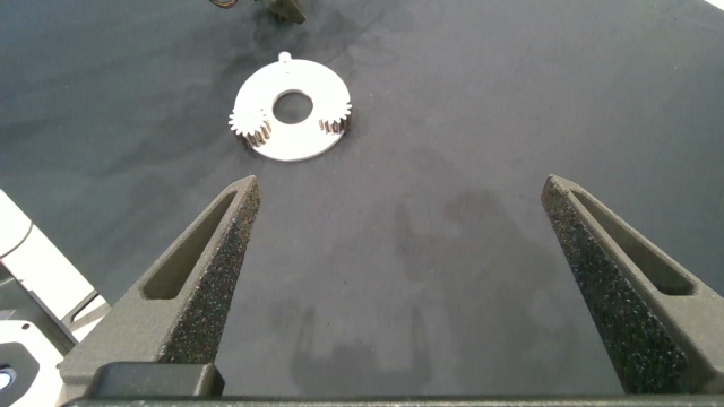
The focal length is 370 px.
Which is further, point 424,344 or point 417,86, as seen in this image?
point 417,86

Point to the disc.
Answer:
(292, 110)

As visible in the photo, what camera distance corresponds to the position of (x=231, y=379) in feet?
1.139

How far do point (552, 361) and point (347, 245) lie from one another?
231 mm

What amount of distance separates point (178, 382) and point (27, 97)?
0.576 m

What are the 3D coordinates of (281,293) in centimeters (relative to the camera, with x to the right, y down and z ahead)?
(-8.8, 9.1, 37.5)

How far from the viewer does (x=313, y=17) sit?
497 millimetres

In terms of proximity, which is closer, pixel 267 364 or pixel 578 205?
pixel 578 205

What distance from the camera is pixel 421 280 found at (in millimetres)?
380

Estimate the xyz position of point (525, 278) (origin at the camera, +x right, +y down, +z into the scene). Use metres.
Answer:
(0.165, 0.078, 0.381)

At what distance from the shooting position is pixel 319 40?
1.587 ft

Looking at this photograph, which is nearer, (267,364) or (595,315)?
(595,315)

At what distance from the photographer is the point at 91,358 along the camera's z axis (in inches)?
2.58

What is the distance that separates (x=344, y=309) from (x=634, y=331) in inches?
12.29

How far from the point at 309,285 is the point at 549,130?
333 mm

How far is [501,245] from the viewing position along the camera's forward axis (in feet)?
1.288

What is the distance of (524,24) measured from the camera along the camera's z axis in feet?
1.625

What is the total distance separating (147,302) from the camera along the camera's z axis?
75mm
